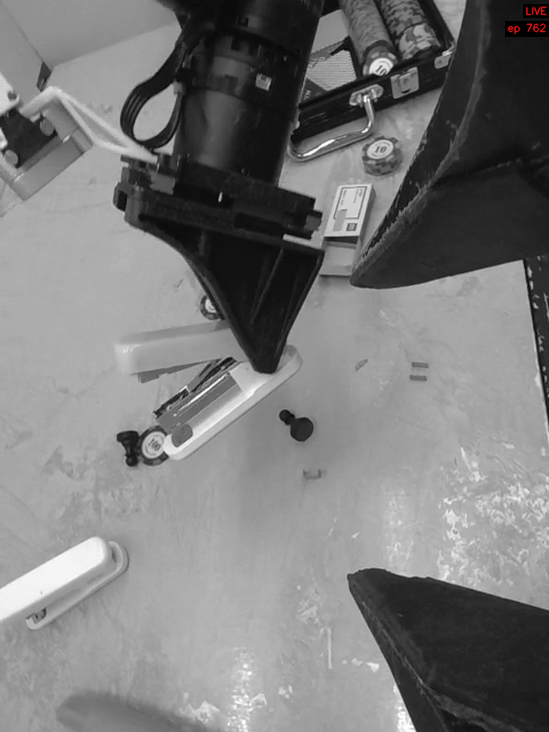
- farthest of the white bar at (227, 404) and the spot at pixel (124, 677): The spot at pixel (124, 677).
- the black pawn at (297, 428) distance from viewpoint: 41 cm.
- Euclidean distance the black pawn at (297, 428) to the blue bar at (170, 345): 16 cm.
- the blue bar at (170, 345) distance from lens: 28 cm.
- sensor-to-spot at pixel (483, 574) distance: 33 cm.
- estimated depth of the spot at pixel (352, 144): 57 cm.
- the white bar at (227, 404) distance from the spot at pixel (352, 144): 40 cm.
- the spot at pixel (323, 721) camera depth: 31 cm.
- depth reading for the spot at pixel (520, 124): 7 cm.
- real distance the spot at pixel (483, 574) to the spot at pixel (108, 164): 69 cm.
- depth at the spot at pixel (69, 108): 22 cm.
